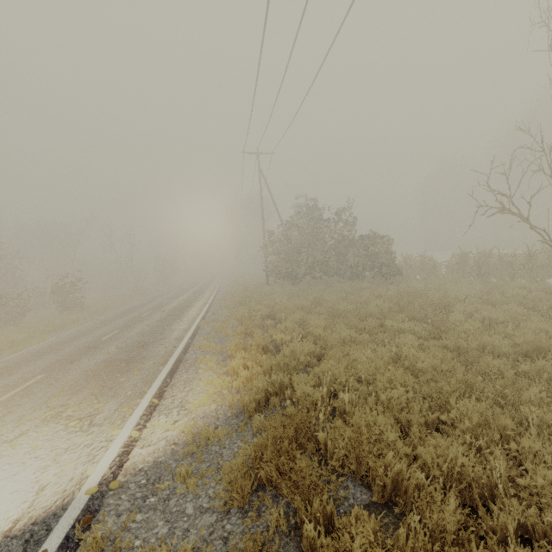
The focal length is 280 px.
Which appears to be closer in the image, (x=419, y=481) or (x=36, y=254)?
(x=419, y=481)

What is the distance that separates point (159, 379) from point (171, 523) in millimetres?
4098

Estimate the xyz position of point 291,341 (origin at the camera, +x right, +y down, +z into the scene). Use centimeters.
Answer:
(47, 203, 862)

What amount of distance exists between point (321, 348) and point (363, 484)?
170 inches

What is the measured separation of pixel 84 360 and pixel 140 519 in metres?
7.16

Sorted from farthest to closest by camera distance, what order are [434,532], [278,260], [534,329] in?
[278,260] > [534,329] > [434,532]

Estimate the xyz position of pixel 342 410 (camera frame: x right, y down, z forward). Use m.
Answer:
(1.10, 2.21, 4.54)

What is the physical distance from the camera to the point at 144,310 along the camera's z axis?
1833 cm

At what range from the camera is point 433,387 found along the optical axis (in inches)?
185

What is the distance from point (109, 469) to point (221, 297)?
1857 centimetres

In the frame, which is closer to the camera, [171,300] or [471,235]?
[171,300]

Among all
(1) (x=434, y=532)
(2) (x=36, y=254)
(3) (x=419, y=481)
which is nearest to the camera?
(1) (x=434, y=532)

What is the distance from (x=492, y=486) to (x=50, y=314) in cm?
2991

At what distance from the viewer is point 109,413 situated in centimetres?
532

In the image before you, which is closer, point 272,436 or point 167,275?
point 272,436

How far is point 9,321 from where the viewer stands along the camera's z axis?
61.7ft

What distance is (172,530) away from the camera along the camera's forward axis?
117 inches

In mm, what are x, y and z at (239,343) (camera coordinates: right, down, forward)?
(-1041, 1922, 7836)

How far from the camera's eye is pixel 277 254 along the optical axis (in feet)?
77.7

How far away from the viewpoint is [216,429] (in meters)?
4.69
